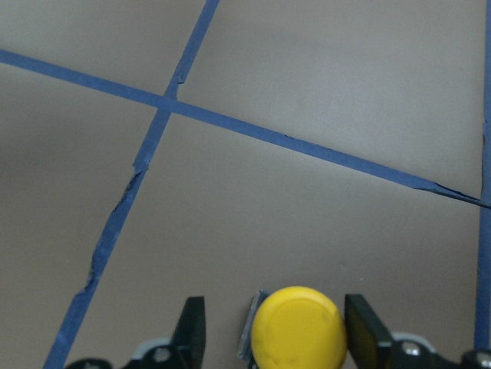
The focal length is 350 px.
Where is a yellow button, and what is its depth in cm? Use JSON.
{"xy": [299, 330], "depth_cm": 14.0}
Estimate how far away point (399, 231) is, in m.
0.241
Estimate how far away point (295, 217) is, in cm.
23.5
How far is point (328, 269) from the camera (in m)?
0.226
